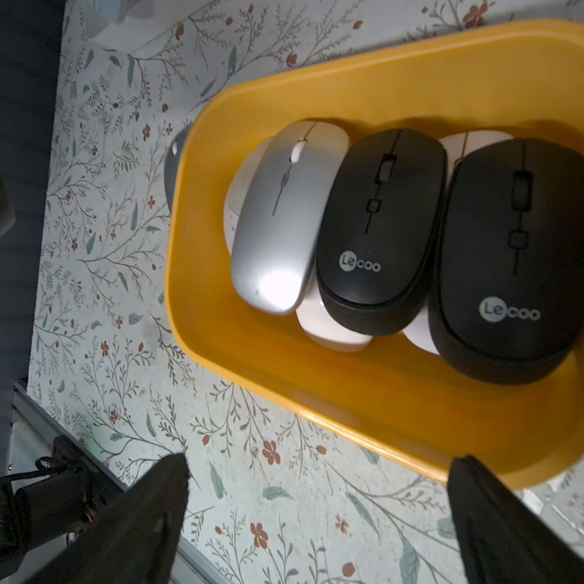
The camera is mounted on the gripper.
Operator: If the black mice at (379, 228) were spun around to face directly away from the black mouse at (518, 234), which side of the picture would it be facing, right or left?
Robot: left
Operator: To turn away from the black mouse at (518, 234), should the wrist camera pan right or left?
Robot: left
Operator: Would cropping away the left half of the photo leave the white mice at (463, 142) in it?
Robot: yes
